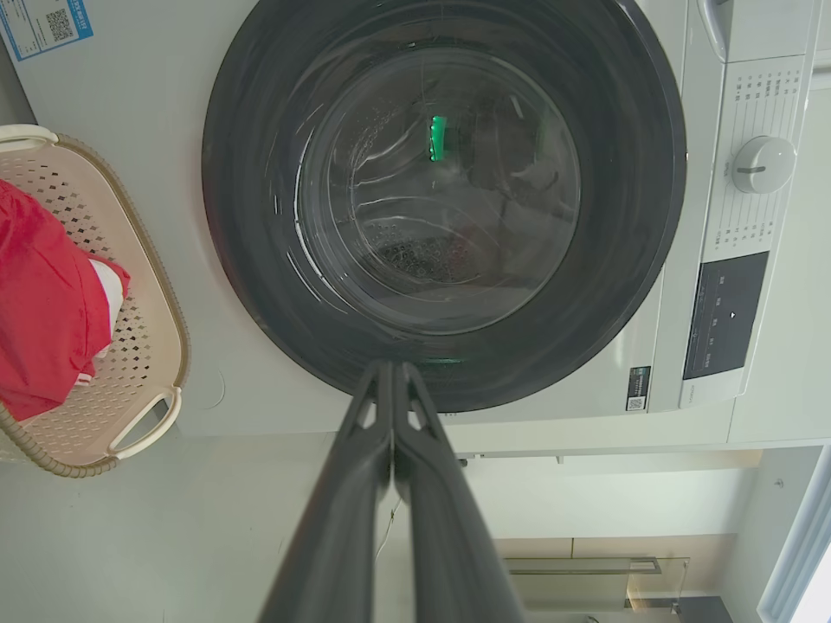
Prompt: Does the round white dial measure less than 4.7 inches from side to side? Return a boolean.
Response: true

